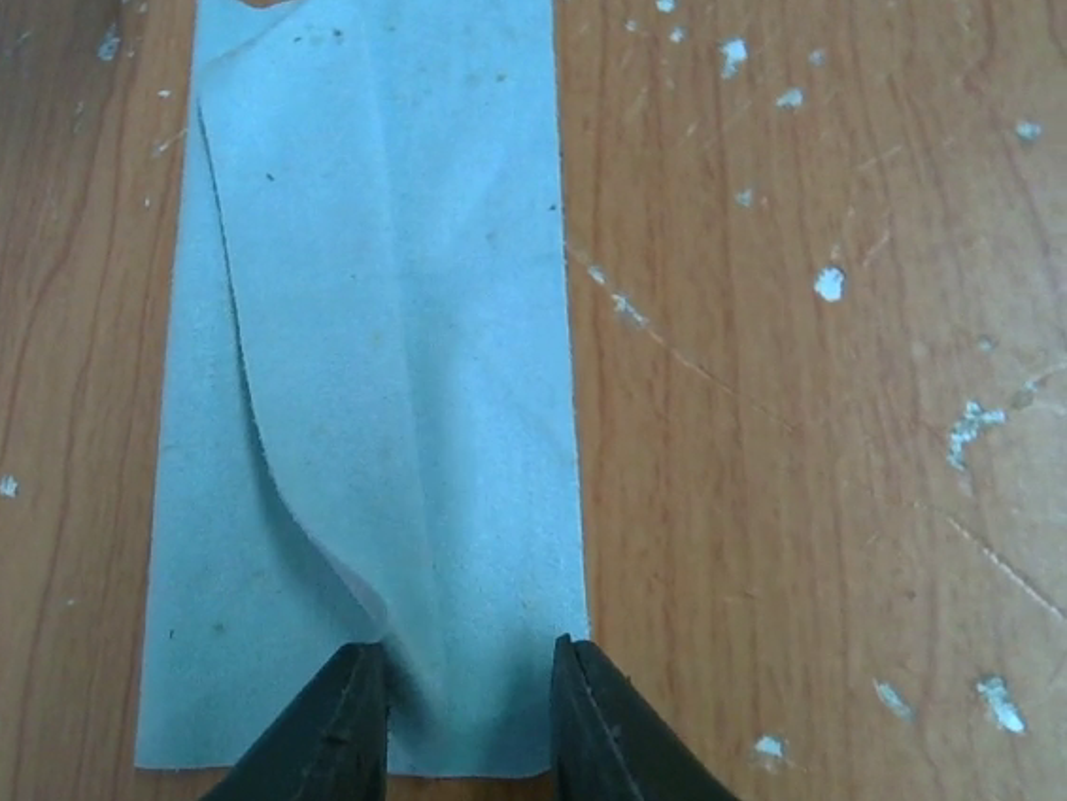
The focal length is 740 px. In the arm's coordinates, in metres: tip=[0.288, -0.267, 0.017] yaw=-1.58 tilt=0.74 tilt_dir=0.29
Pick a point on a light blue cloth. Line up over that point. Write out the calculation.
Light blue cloth: at (369, 467)
Going straight down, the gripper lands at: (478, 688)
Error right in the image ≈ -0.016 m
Error up in the image ≈ 0.032 m
Image right, in the arm's axes = (cos(yaw), sin(yaw)) = (cos(-1.58), sin(-1.58)) = (-0.009, -1.000)
Image up, in the arm's axes = (-sin(yaw), cos(yaw)) = (1.000, -0.009)
Move = error right × image right + error up × image up = -0.016 × (-0.009, -1.000) + 0.032 × (1.000, -0.009) = (0.032, 0.016) m
New position = tip + move = (0.288, -0.267) + (0.032, 0.016) = (0.320, -0.251) m
Distance to move = √(0.032² + 0.016²) = 0.036 m
Lined up to begin with (within 0.02 m)? 0.036 ≥ 0.02, so no
